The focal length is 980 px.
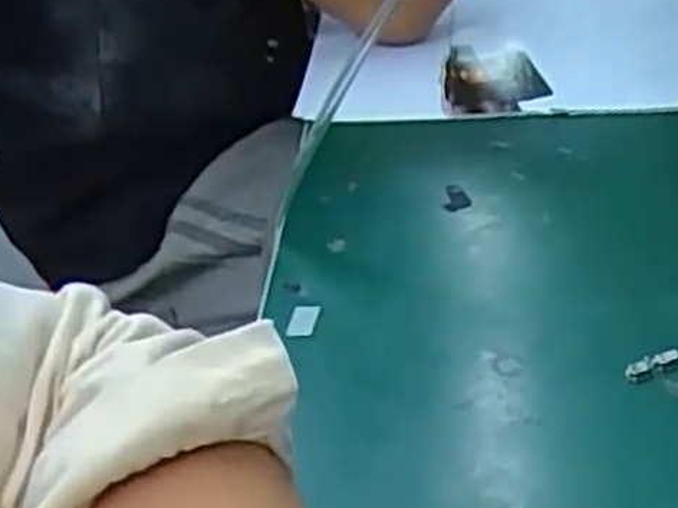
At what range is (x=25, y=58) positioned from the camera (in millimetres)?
769

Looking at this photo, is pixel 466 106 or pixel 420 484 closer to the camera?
pixel 420 484

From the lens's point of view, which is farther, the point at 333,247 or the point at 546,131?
the point at 546,131

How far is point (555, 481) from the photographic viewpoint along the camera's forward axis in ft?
1.164

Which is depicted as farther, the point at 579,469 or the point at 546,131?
the point at 546,131

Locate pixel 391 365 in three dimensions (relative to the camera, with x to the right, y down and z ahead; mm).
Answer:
(23, 49, 428)

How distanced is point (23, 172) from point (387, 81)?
0.332m

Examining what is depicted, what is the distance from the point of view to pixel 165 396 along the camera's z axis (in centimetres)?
28.0

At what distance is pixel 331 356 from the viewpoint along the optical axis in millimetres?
441

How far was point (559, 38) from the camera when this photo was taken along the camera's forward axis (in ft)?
2.448

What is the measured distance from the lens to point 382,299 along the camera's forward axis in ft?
1.541

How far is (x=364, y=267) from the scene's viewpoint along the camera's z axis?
491 millimetres

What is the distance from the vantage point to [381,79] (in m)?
0.654

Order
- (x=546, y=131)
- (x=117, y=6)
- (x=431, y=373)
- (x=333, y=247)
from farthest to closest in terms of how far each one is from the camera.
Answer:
(x=117, y=6)
(x=546, y=131)
(x=333, y=247)
(x=431, y=373)

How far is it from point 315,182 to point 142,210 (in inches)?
10.97

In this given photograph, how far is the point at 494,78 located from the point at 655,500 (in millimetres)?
375

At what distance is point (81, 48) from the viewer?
80.8 cm

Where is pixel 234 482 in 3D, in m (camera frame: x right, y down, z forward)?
(-0.029, 0.065, 0.284)

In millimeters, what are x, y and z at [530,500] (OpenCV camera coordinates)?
(69, 90, 347)

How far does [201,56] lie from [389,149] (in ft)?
0.920

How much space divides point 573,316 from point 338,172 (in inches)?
7.12

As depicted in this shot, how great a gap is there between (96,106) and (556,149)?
425 mm

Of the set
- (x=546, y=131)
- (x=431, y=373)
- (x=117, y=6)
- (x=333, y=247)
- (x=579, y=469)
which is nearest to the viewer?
(x=579, y=469)
